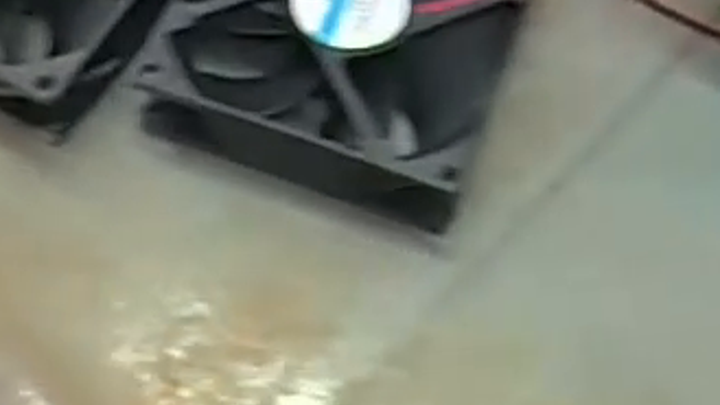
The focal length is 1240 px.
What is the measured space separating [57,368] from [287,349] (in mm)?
58

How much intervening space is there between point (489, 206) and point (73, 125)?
117mm

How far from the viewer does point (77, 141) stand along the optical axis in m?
0.339

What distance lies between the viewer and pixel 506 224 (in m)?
0.336

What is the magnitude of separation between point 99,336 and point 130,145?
0.057 meters

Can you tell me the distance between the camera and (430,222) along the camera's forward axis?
336 mm

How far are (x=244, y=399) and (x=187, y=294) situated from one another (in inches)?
1.26

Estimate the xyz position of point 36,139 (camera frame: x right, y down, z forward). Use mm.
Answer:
(-90, -18, 339)

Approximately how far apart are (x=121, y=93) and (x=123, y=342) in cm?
7.5

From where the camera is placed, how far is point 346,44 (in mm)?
333

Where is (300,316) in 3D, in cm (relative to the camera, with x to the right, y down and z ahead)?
(-1.5, 2.9, 32.0)

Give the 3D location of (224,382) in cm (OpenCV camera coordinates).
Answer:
(-3.4, 4.5, 30.9)

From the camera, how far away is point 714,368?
0.324 m

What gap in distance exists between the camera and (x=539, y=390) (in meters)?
0.316

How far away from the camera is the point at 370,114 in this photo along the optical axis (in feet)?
1.064

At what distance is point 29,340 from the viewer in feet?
1.024

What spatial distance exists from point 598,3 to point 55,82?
16.2cm

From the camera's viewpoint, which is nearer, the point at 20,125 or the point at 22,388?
the point at 22,388

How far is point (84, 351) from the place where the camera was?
12.19 inches
